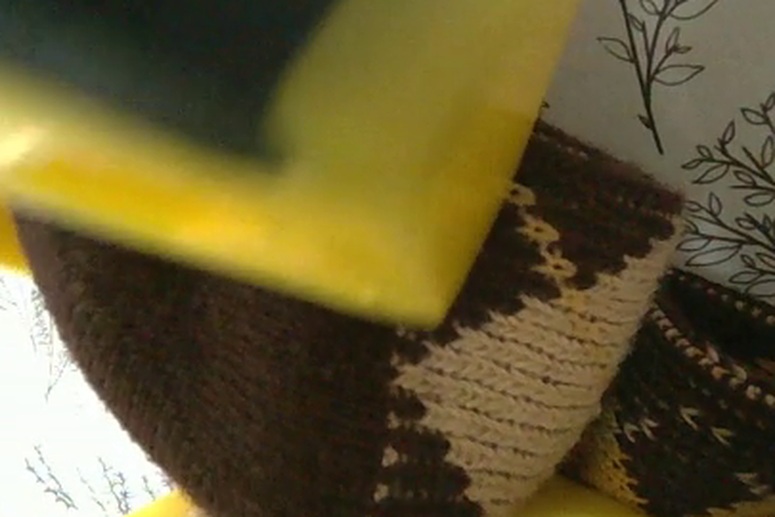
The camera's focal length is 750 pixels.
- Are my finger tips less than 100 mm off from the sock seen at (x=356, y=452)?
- Yes
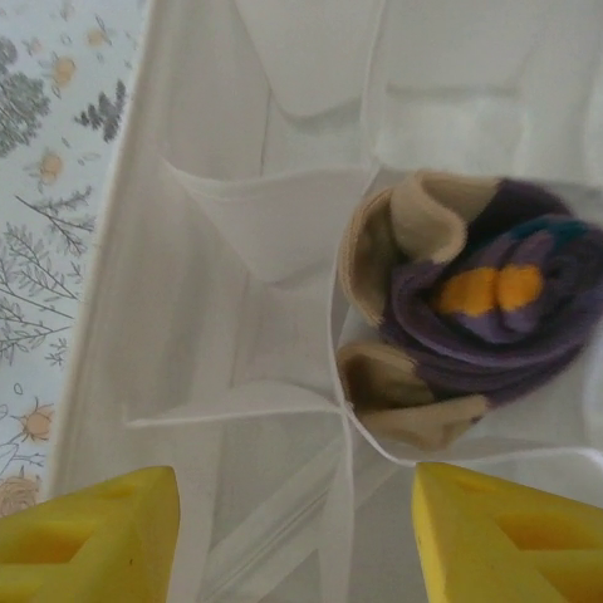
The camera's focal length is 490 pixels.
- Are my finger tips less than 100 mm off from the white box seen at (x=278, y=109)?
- No
